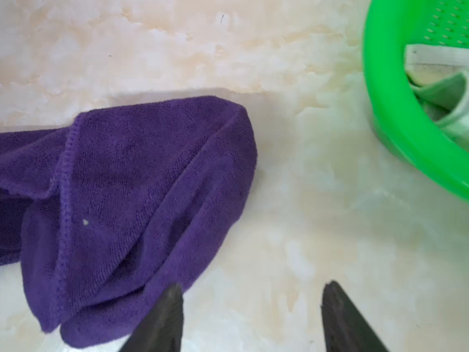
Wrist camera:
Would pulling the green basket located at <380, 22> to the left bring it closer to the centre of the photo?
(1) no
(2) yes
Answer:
2
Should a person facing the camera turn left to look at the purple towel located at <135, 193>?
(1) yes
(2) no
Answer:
2
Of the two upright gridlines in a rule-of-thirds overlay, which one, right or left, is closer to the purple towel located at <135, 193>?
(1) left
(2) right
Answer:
1
